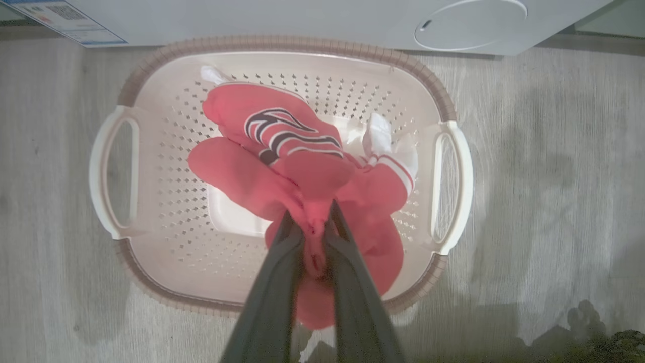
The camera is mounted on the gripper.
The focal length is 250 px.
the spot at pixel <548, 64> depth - 14.9 in
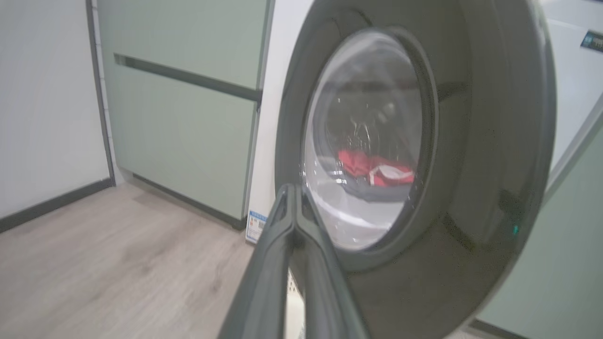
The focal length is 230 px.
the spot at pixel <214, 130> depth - 26.5 in
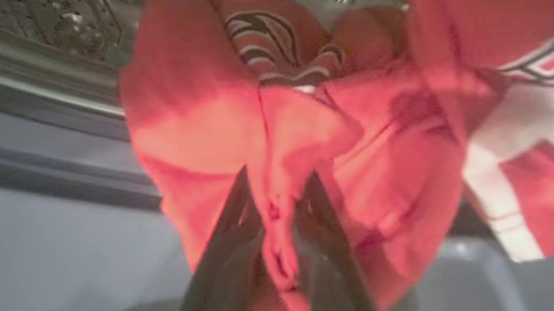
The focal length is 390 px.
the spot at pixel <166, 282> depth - 5.7 in
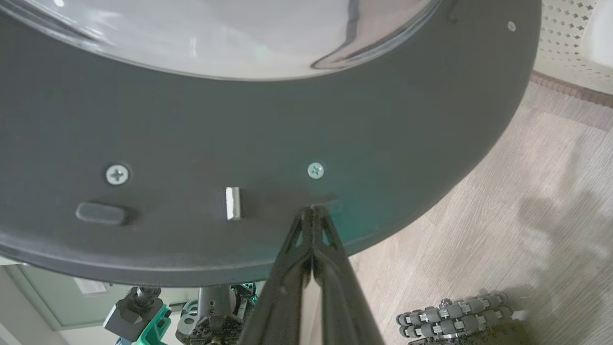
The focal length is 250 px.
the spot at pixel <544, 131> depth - 16.2 in
